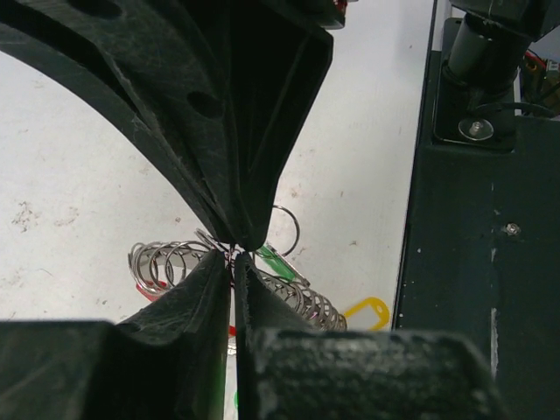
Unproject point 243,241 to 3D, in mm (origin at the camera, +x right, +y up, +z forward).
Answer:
(-13, -12, 137)

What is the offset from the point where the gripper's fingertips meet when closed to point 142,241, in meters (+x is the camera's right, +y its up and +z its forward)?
(-0.105, -0.009, 0.182)

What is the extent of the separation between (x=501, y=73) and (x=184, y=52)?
0.398 m

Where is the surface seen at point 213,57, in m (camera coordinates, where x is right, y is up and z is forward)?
(-0.012, 0.028, 0.068)

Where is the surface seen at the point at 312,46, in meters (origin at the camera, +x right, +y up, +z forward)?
(0.009, 0.047, 0.111)

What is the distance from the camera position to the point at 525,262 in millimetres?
308

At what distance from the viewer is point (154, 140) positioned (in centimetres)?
10.1

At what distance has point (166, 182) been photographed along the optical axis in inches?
14.37

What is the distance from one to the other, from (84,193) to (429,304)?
1.071 feet

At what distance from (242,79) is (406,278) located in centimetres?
24.6

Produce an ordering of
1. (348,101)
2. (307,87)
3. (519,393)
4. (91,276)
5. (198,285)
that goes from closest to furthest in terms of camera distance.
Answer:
(198,285) < (307,87) < (519,393) < (91,276) < (348,101)

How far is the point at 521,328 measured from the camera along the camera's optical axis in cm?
28.1

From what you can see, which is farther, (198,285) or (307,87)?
(307,87)

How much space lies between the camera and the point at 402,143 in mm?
380

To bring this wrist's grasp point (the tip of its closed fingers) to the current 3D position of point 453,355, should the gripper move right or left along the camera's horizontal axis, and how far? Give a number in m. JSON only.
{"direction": "right", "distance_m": 0.034}

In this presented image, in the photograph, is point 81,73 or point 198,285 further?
point 198,285

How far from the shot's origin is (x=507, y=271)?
304 mm

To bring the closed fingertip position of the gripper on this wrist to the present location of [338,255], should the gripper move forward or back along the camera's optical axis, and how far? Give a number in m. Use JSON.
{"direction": "forward", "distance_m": 0.169}

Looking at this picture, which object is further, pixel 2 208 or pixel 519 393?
pixel 2 208

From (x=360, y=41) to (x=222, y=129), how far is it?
439 millimetres

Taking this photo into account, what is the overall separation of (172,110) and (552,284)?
320mm

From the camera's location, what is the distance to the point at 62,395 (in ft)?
0.092

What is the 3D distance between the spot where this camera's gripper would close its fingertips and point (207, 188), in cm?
4.1

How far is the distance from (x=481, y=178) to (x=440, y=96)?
3.92 inches

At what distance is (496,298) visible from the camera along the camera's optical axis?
29.3 centimetres

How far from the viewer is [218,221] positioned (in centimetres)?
13.6

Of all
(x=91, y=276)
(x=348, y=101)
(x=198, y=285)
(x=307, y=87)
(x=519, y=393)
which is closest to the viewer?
(x=198, y=285)
